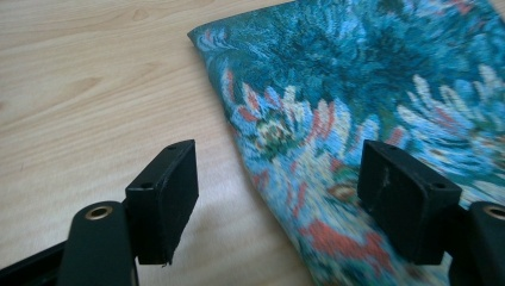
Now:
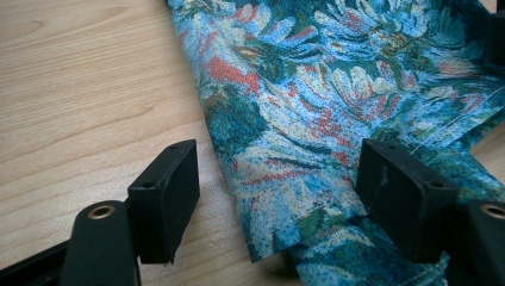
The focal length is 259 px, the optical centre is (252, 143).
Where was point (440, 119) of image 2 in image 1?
hidden
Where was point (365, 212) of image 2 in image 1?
moved
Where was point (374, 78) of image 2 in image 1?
hidden
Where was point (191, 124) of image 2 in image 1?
hidden
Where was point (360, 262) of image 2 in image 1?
out of view
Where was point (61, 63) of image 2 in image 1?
[20, 162]
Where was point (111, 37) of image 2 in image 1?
[81, 121]
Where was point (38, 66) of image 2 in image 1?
out of view
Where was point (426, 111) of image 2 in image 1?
hidden
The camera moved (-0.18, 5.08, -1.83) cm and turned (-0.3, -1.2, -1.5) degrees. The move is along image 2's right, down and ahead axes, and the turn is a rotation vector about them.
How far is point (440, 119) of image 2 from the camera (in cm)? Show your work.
Match in image 1: hidden, so can't triangulate
Depth: about 10.2 cm
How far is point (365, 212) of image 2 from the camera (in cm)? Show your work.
Match in image 1: it moved, so can't triangulate
Depth: about 8.4 cm
